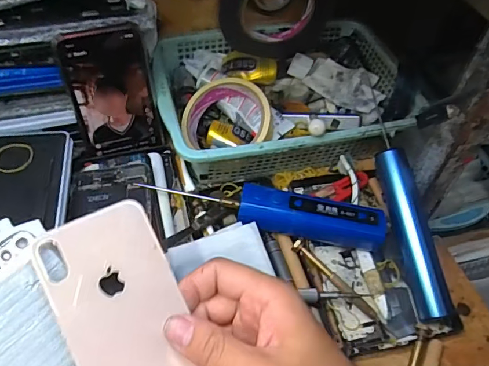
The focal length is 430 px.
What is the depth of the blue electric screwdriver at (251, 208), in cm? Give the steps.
Opposite edges: (135, 184), (385, 234)
Actual size across the view ≈ 23.0 cm
Size in the image = sqrt((385 - 135)^2 + (234 - 184)^2) = 255 px
Distance from the camera = focal length * actual size / size in the image = 430 * 23.0 / 255 = 38.8 cm
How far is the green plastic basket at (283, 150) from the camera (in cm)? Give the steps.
Opposite edges: (159, 113), (397, 75)
Actual size across the view ≈ 26.3 cm
Size in the image = sqrt((397 - 159)^2 + (113 - 75)^2) = 241 px
Distance from the camera = focal length * actual size / size in the image = 430 * 26.3 / 241 = 46.9 cm
